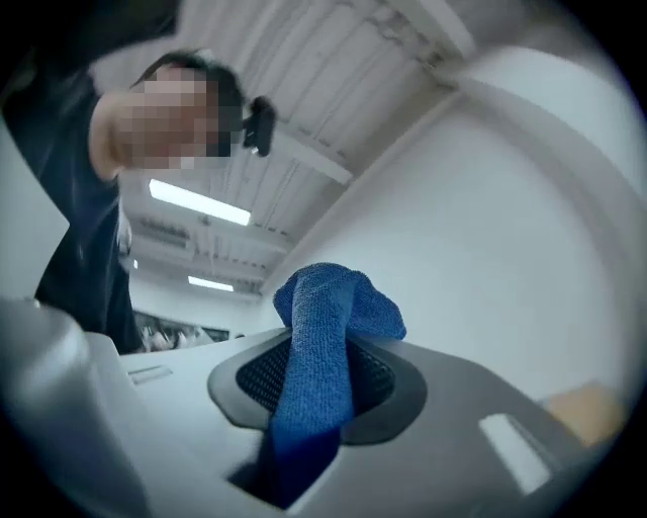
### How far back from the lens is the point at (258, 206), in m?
Approximately 2.050 meters

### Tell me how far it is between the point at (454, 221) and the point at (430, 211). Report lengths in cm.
Approximately 16.9 centimeters

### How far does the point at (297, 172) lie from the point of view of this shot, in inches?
Approximately 64.7 inches

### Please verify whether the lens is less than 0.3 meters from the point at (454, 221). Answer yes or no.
No

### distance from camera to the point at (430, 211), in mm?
Approximately 817 millimeters

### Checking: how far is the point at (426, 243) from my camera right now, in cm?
Approximately 80.8 centimeters

